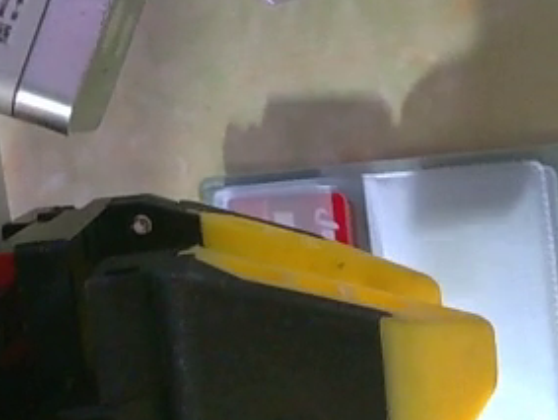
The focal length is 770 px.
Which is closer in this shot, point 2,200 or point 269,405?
point 269,405

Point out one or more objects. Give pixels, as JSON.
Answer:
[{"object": "red card", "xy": [298, 217]}]

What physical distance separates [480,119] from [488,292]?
46 mm

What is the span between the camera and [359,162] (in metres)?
0.231

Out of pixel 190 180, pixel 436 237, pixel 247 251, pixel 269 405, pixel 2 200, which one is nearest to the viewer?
pixel 269 405

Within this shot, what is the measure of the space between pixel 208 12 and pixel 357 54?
76mm

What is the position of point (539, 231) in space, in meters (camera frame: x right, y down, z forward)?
(0.064, 0.005, 0.182)

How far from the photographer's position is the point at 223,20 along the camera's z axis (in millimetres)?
278

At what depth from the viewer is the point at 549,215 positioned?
0.589ft

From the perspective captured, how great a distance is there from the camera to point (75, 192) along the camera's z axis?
0.373m

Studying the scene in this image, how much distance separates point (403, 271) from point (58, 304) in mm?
86

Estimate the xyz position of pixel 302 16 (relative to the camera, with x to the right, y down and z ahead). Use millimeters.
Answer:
(8, -63, 248)

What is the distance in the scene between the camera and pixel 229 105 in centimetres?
28.2

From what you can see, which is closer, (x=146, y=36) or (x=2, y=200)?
(x=2, y=200)

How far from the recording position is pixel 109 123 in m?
0.344

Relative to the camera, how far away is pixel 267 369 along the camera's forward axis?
12.3cm

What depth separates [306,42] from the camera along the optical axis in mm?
248

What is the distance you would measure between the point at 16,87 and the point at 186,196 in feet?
0.575
